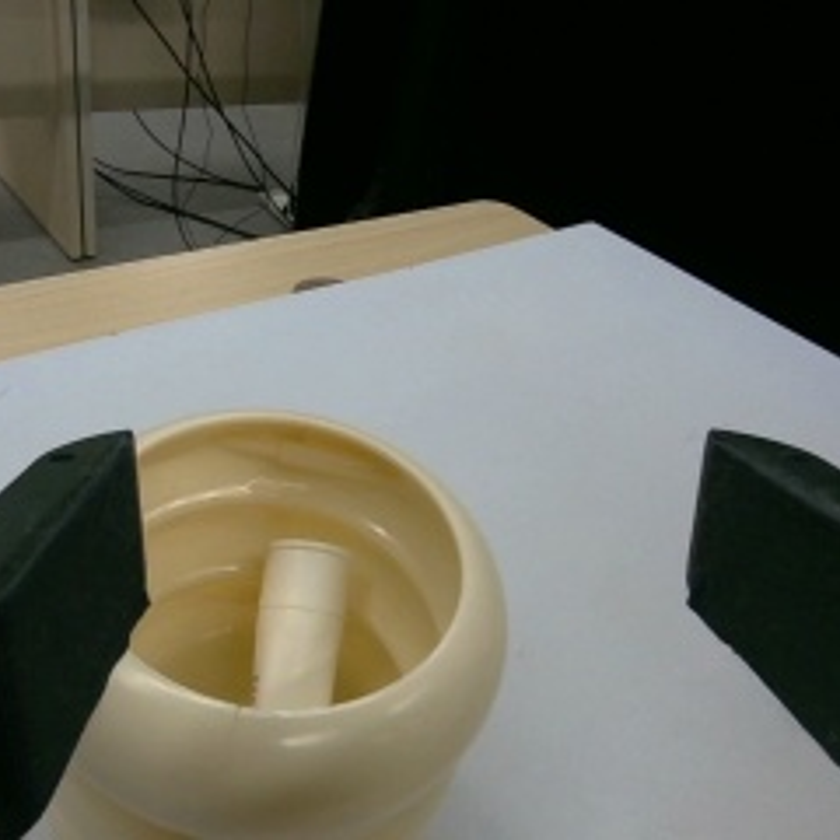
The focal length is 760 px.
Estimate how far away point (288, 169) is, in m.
1.727
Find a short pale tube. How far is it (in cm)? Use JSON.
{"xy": [302, 621], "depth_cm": 19.7}
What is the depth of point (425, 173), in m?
1.351
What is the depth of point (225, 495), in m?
0.201
